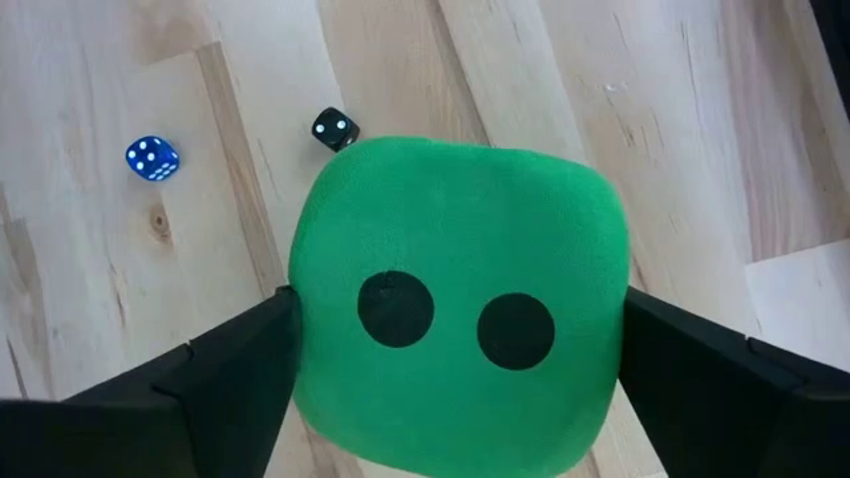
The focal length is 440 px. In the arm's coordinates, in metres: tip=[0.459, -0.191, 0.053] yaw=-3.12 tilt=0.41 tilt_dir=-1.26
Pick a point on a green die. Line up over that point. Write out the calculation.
Green die: at (458, 299)
Going straight down, the gripper lands at: (465, 311)
Gap right in the picture ≈ -0.001 m
Gap up in the picture ≈ 0.006 m
Picture right, in the arm's axes = (cos(yaw), sin(yaw)) = (cos(-3.12), sin(-3.12)) = (-1.000, -0.022)
Picture up, in the arm's axes = (-sin(yaw), cos(yaw)) = (0.022, -1.000)
Move = gap right * picture right + gap up * picture up = -0.001 * (-1.000, -0.022) + 0.006 * (0.022, -1.000) = (0.001, -0.006) m
Target = tip + move = (0.459, -0.191) + (0.001, -0.006) = (0.460, -0.197) m
Distance to move = sqrt(0.001^2 + (-0.006)^2) = 0.006 m
Lined up before moving (within 0.02 m)? 0.006 < 0.02, so yes
